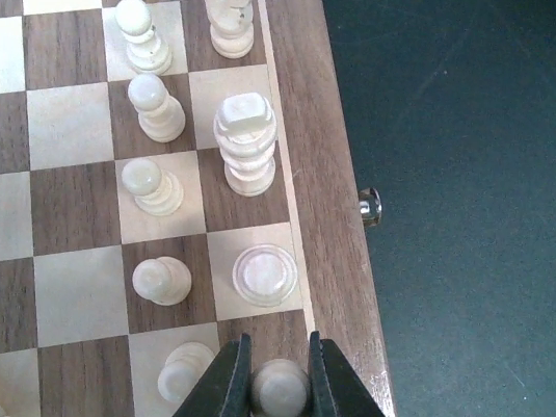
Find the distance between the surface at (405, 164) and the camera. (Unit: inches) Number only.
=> 7
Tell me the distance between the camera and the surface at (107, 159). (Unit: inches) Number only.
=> 6
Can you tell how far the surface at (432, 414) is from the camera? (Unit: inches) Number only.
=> 6
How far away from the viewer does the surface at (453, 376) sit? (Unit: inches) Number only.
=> 6
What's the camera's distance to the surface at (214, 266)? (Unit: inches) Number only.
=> 6
